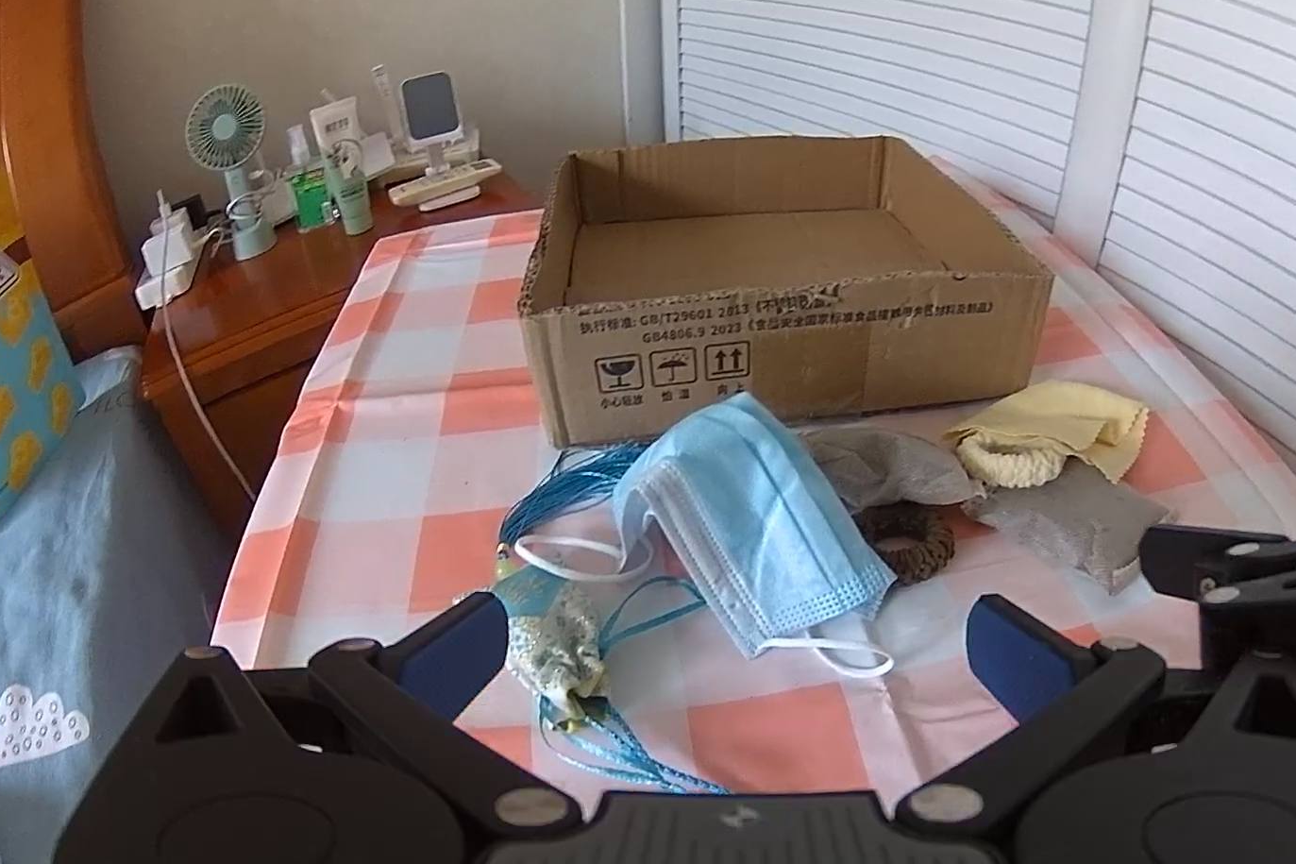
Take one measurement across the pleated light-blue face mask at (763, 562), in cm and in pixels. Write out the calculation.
True size ≈ 6.0 cm
Edge pixels: (717, 613), (831, 489)
Size in pixels = √((831 − 717)² + (613 − 489)²) = 168 px
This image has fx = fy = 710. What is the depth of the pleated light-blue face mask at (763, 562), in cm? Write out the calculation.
Distance = focal length × true size / size in pixels = 710 × 6.0 / 168 = 25.4 cm
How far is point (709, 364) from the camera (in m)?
0.314
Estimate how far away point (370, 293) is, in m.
0.468
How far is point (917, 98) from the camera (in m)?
0.666
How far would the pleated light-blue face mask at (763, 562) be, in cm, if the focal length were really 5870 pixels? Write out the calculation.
Distance = focal length × true size / size in pixels = 5870 × 6.0 / 168 = 209.6 cm
